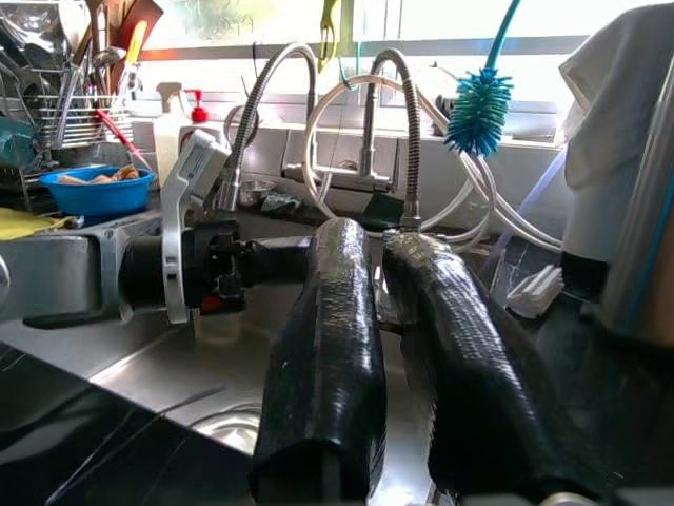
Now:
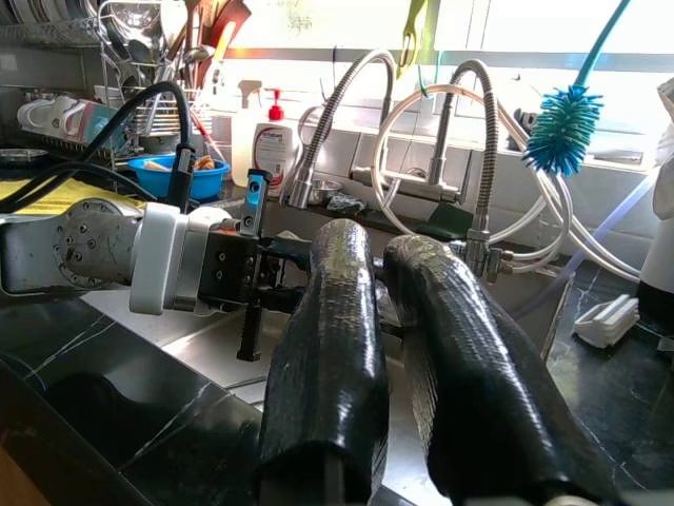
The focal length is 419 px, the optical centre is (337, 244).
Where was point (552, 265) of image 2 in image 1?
[484, 244]
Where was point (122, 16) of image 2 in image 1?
[16, 18]
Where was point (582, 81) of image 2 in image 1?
[492, 64]
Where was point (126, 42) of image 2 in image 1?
[23, 47]
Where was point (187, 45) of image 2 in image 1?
[95, 48]
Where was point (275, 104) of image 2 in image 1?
[198, 106]
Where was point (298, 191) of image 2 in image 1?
[226, 193]
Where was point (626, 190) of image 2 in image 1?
[542, 166]
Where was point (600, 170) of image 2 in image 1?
[518, 149]
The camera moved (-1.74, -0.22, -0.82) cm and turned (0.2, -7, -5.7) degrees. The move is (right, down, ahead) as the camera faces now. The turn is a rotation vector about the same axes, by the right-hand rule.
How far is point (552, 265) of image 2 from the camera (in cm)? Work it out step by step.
Same point in image 1: (484, 244)
Lens distortion: small
With the camera's turn undone = (484, 244) rotated by (-0.2, 7, 5.7) degrees = (543, 264)
Shift in x = 543 - 552 = -9 px, too small to triangulate
Depth by eye ≈ 52.2 cm
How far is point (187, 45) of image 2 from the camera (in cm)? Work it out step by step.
Same point in image 1: (95, 48)
Lens distortion: small
With the camera's turn undone = (95, 48) rotated by (-0.2, 7, 5.7) degrees = (178, 42)
Shift in x = 178 - 187 = -9 px, too small to triangulate
Depth by eye ≈ 78.2 cm
